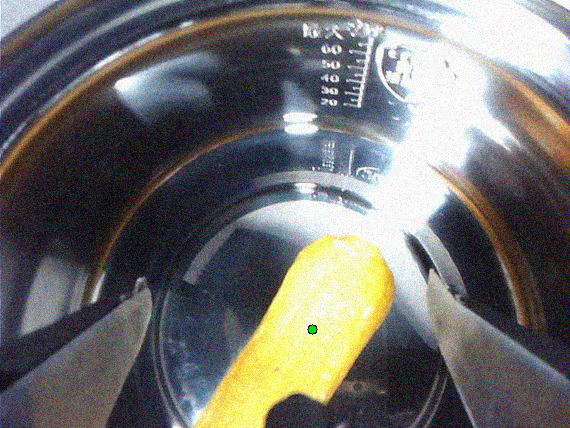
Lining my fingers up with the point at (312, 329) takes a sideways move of 0.007 m right.
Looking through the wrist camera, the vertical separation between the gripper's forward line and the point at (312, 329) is 0.018 m down.
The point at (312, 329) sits 0.143 m from the camera.
